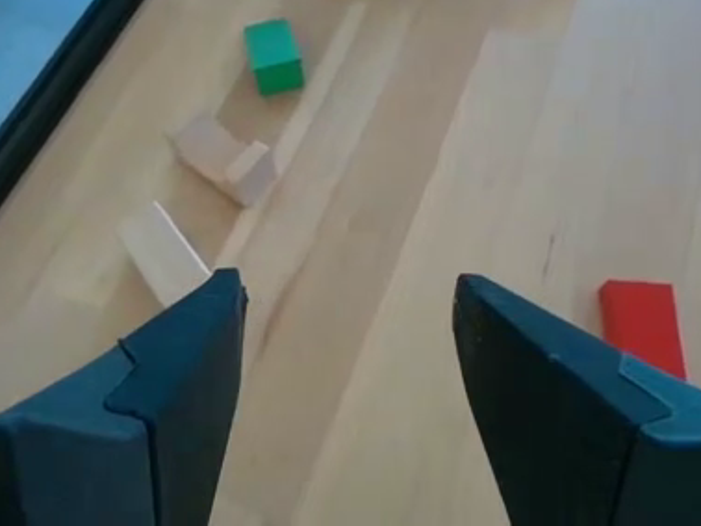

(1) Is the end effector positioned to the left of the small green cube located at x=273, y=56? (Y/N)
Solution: N
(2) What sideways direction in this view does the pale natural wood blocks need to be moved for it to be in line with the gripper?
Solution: right
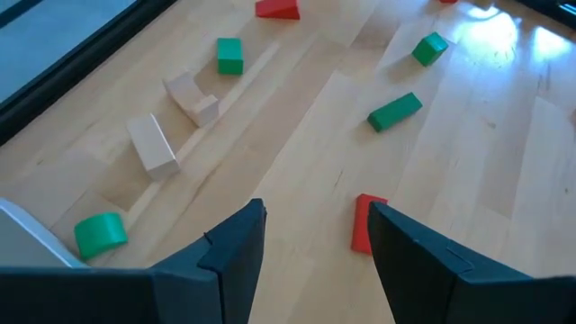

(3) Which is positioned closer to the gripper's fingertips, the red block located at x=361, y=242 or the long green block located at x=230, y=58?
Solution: the red block
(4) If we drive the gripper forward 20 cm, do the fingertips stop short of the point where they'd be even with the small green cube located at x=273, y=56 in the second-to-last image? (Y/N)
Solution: Y
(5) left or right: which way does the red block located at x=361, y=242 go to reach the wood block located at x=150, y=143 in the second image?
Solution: left
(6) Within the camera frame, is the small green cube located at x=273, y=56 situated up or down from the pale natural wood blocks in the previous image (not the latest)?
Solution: up
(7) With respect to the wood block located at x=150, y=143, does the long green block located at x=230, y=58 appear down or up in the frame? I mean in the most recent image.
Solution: up
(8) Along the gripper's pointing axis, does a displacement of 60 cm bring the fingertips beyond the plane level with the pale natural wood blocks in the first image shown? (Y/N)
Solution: Y
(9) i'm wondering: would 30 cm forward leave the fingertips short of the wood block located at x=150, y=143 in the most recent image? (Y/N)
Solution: N
